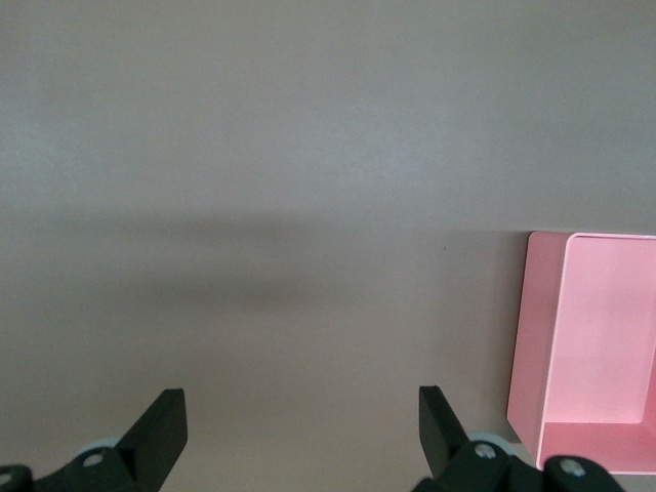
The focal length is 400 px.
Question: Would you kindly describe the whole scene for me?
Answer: The view looks onto a mostly bare, grey surface with soft shadows across it. An open pink container sits at the right edge, partly cut off by the frame. Two black gripper fingers show along the bottom.

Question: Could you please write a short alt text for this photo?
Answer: Two black gripper fingers reach over a plain grey surface beside an open pink container.

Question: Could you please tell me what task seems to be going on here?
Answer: Unclear, possibly a pick-and-place task.

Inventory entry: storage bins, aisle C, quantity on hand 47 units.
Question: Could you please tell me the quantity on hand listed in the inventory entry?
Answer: The entry lists 47 units on hand.

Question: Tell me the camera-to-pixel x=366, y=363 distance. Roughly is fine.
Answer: 59 centimetres or so.

